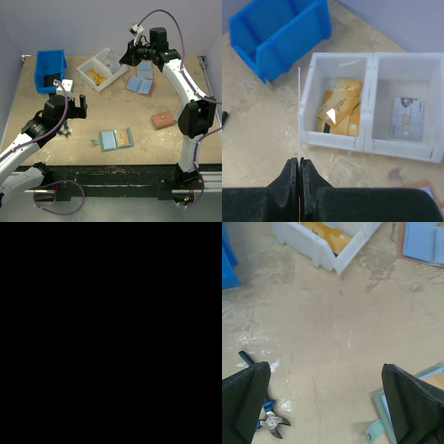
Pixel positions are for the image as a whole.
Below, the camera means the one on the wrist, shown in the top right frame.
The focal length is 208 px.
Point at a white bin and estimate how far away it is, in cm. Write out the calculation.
Location: (376, 143)
Endpoints: (375, 52), (375, 154)
Span in pixels = 154 - 52 = 102 px
Physical span ≈ 18.7 cm
Depth = focal length · physical span / span in pixels = 208 · 18.7 / 102 = 38.1 cm
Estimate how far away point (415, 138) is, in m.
0.38
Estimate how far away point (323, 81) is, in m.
0.48
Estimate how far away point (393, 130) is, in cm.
39.7
